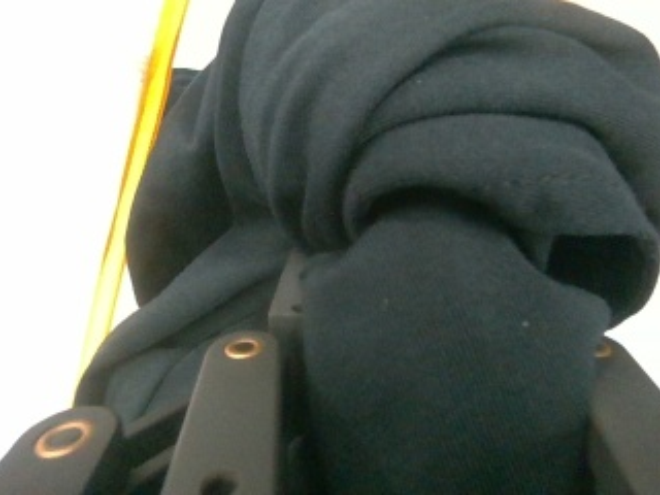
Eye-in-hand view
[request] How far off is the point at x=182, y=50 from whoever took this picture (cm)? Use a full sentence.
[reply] From the viewpoint of this photo, the point at x=182, y=50 is 21.4 centimeters away.
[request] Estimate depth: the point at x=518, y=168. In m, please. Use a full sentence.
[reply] From the viewpoint of this photo, the point at x=518, y=168 is 0.062 meters away.
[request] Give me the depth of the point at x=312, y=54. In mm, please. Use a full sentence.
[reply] Seen from the camera, the point at x=312, y=54 lies at a depth of 77 millimeters.
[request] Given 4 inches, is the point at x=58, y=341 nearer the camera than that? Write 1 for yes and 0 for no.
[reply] 0
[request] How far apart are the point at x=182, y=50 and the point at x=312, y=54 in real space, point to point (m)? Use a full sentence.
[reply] As the crow flies, the point at x=182, y=50 to the point at x=312, y=54 is 0.164 meters.
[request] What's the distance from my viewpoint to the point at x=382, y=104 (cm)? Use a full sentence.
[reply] The range from the camera to the point at x=382, y=104 is 7.1 centimeters.
